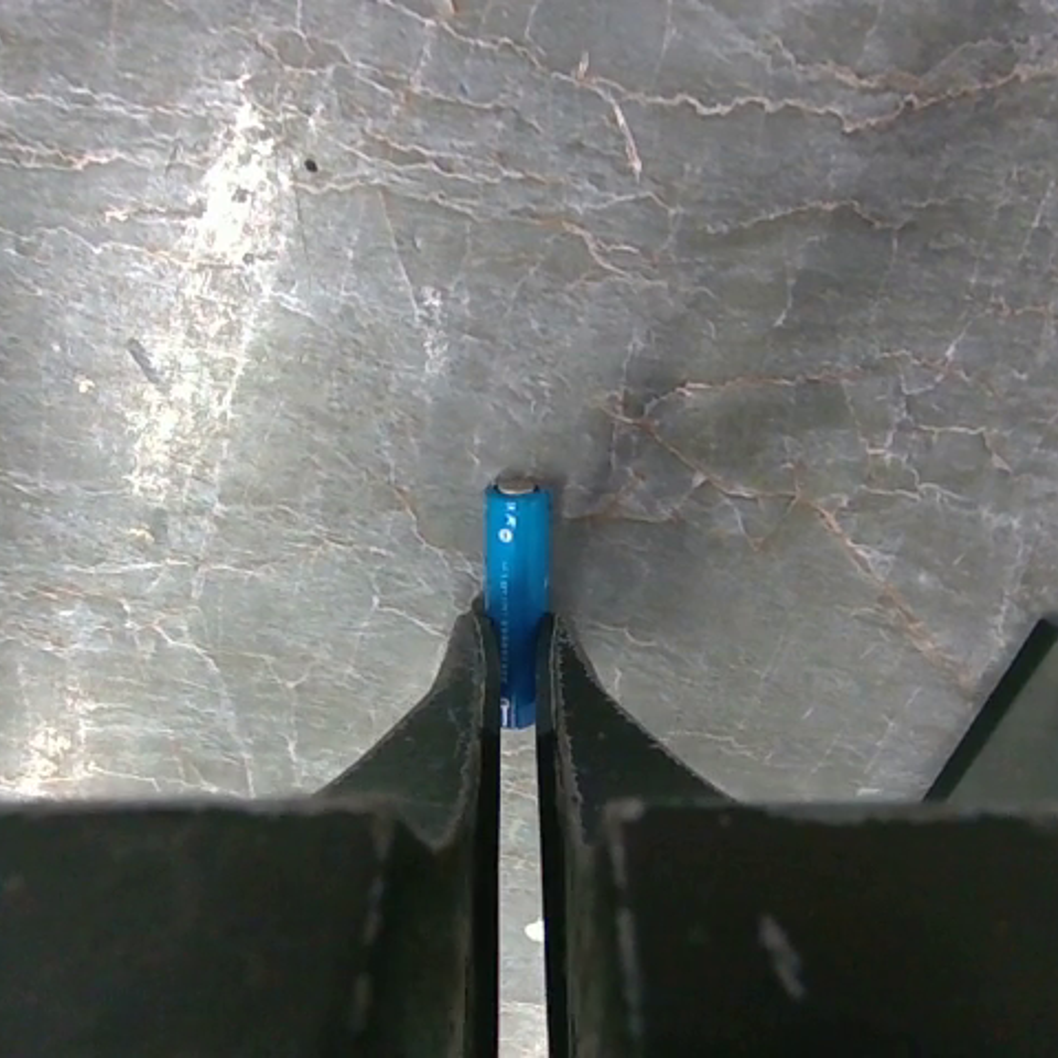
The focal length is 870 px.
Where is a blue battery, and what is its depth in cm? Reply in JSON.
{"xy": [519, 505], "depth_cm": 13.6}
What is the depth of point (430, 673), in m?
0.156
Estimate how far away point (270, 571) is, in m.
0.149
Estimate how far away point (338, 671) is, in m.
0.156
